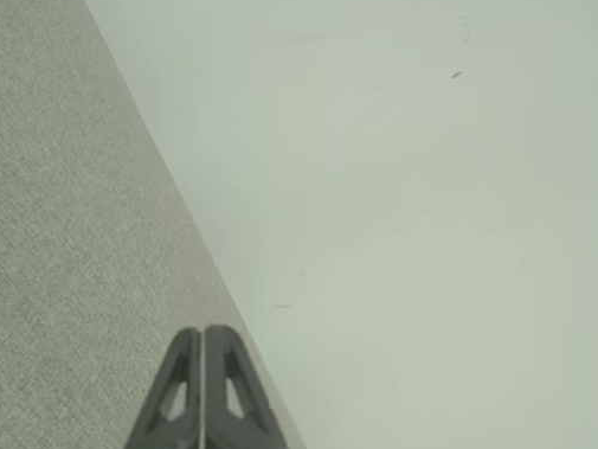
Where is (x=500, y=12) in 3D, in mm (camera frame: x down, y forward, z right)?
(-186, 588, 175)

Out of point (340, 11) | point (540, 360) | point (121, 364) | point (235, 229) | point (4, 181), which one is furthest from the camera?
point (540, 360)

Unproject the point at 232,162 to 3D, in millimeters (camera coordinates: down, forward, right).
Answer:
(-63, 614, -69)

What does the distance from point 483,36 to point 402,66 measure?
0.075m

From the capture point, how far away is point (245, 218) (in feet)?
2.086

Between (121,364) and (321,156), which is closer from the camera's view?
(121,364)

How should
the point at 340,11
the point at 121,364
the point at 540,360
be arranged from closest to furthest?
the point at 121,364, the point at 340,11, the point at 540,360

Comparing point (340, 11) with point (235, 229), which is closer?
point (340, 11)

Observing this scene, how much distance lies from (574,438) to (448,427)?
0.518 ft

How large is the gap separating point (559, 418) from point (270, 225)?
440 millimetres

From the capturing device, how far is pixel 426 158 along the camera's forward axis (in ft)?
2.054

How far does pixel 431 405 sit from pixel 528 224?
245 millimetres

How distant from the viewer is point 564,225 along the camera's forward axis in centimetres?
66.1

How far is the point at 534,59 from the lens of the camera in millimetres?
603

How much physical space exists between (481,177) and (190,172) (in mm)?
296

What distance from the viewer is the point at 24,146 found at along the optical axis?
0.925 feet

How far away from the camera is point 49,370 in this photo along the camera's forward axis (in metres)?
0.227

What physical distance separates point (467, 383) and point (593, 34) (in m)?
0.384

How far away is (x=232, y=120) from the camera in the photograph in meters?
0.599

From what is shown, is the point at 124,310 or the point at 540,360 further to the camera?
the point at 540,360

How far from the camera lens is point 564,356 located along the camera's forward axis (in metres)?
0.714

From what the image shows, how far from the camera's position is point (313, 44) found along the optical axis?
0.582m

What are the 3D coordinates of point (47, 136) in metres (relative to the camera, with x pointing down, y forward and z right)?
(-0.050, 0.312, -0.138)
